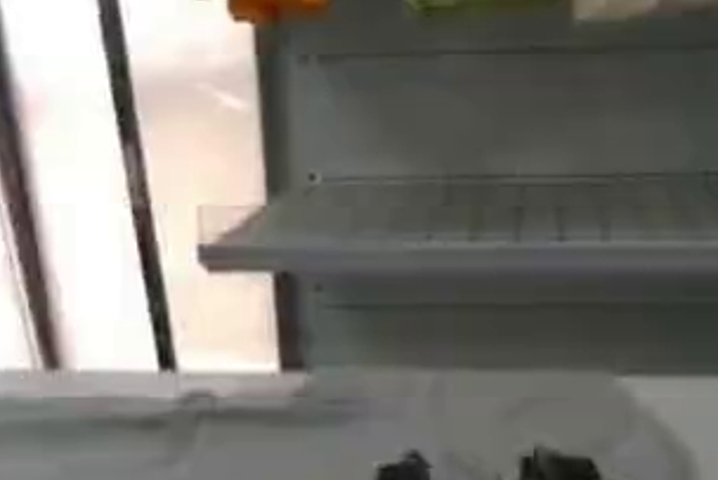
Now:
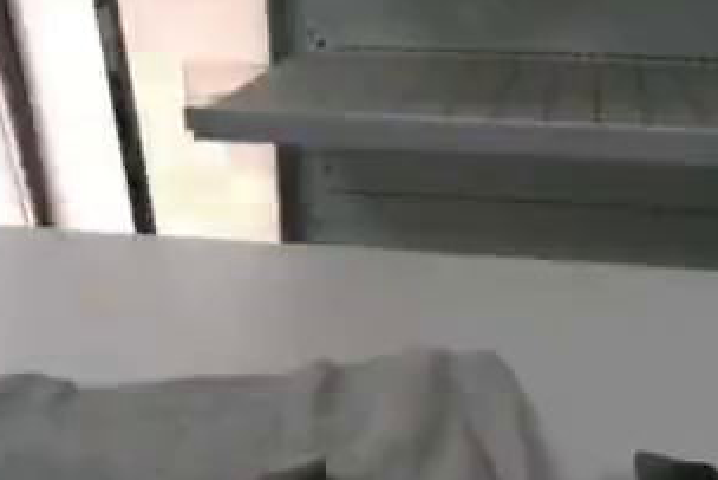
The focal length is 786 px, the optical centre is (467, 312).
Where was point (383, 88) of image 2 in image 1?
[372, 217]
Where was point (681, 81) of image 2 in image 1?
[633, 196]
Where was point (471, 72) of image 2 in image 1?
[448, 197]
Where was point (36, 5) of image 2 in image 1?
[46, 152]
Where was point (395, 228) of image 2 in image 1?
[386, 337]
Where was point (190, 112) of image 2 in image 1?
[202, 248]
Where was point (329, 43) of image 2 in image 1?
[319, 176]
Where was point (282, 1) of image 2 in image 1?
[276, 143]
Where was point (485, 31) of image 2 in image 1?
[458, 160]
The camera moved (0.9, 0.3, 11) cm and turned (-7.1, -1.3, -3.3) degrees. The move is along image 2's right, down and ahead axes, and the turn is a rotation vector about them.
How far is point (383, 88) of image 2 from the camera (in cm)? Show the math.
Match in image 1: (372, 217)
Lens distortion: small
Without the rotation = (372, 217) rotated by (7.1, 1.3, 3.3) degrees = (397, 112)
Disparity in y = 112 - 88 = 24 px
Pixels from centre = 112 - 312 = -200 px
Depth = (focal length * move down - pixels from centre * move ahead) / disparity = (786 * 0.3 - (-200) * 11) / 24 = (235.8 - (-2200)) / 24 = 2435.8 / 24 = 101.5 cm
